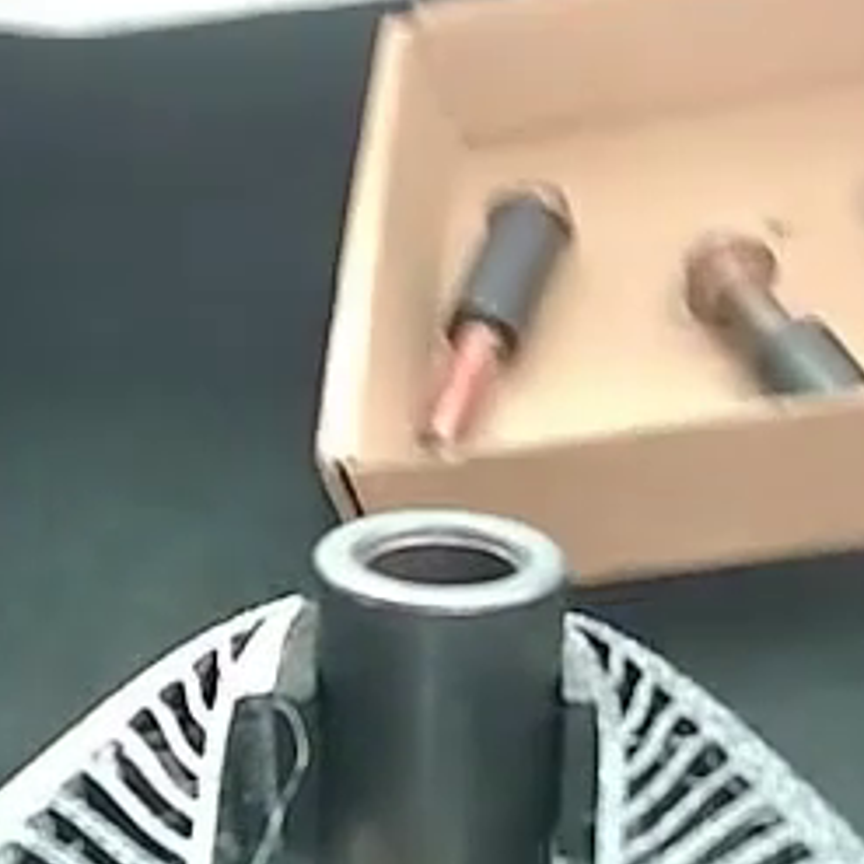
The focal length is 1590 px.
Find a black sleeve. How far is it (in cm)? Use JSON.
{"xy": [438, 799], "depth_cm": 12.1}
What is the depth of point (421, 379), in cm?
33.3
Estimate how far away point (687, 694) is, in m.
0.118
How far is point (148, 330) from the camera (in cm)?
39.1
